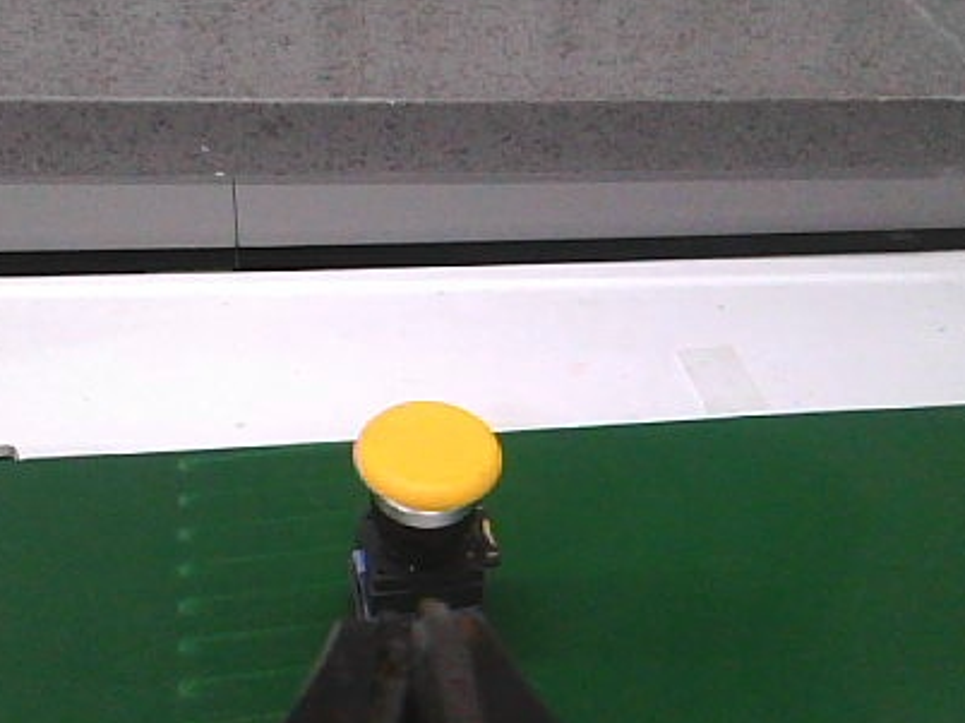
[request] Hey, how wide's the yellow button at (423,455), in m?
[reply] 0.038m
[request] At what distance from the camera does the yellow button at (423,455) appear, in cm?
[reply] 30.5cm
